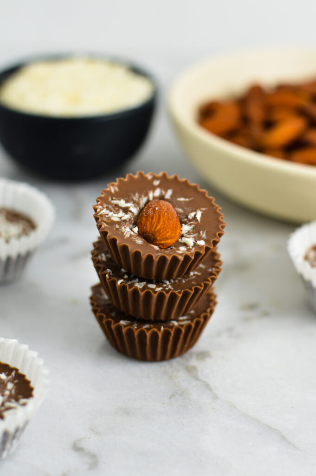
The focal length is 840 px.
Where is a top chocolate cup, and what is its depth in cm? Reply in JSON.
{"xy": [135, 246], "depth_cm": 31.4}
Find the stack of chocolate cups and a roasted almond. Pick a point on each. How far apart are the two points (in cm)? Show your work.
Stack of chocolate cups: at (151, 273), depth ≈ 32.1 cm
Roasted almond: at (159, 223), depth ≈ 31.8 cm
Gap in the image plane ≈ 1.9 cm
Depth gap = 32.1 − 31.8 = 0.3 cm
Straight-line distance = √(gap in the image plane² + depth gap²) = √(1.9² + 0.3²) = 1.9 cm
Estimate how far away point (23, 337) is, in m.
0.369
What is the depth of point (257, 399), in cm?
34.4
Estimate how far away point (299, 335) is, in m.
0.378
